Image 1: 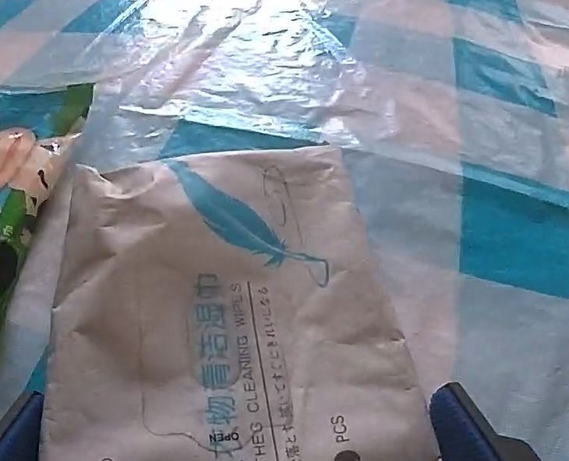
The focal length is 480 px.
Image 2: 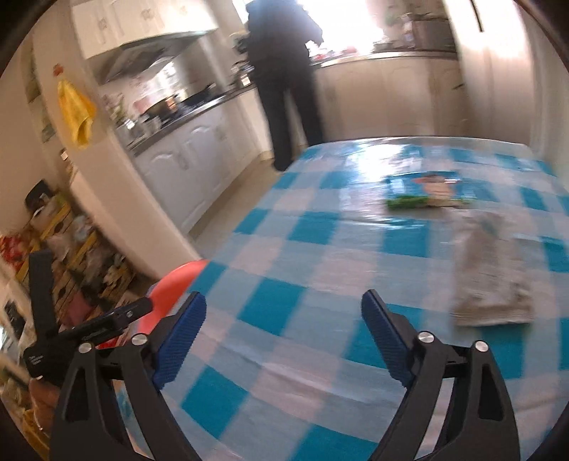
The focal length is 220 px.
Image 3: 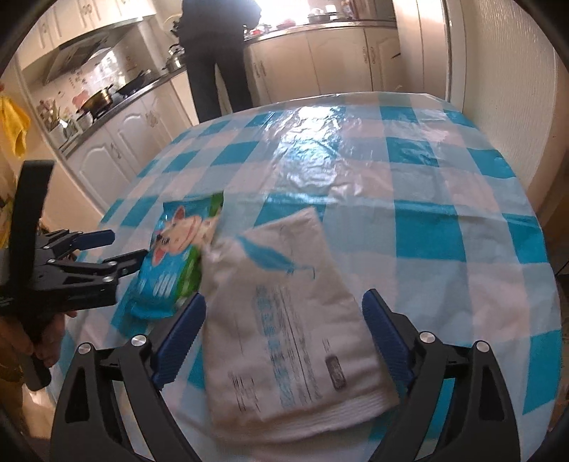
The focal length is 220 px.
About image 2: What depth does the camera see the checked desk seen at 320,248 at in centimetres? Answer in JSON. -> {"value_cm": 24.1}
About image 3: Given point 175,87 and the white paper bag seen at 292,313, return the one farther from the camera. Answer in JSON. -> {"value": "point 175,87"}
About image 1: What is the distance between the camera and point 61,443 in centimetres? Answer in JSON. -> {"value_cm": 8.9}
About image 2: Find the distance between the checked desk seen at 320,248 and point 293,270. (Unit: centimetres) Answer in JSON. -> {"value_cm": 3.9}
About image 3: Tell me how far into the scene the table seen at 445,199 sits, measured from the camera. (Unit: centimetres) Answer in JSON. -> {"value_cm": 15.0}
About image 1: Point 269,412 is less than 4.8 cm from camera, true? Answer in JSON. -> {"value": false}
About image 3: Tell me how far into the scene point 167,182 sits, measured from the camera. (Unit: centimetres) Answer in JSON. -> {"value_cm": 28.3}
